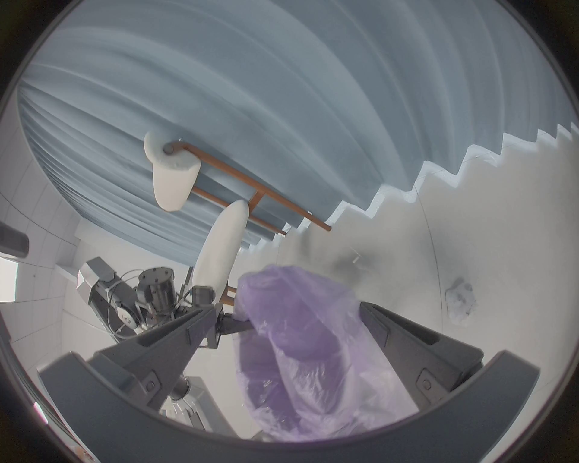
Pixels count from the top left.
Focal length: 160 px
Question: Depth to the spot at pixel [340, 197], please. A rough figure will do.
Answer: approx. 70 cm

Question: How far does the camera sit from the spot at pixel [251, 217]? A rough figure will do.
Answer: approx. 88 cm

Question: Tell me how far into the scene the spot at pixel [336, 246] sits, measured from the camera. A rough figure will do.
Answer: approx. 68 cm

Question: what is distance of the spot at pixel [323, 205] to the camera
A rough figure will do.
Answer: approx. 69 cm

Question: Depth-wise, which is further back, the spot at pixel [276, 95] or the spot at pixel [232, 195]?
Answer: the spot at pixel [232, 195]

Question: How far from the camera would you say the spot at pixel [167, 136] is? A rough figure will do.
Answer: approx. 36 cm

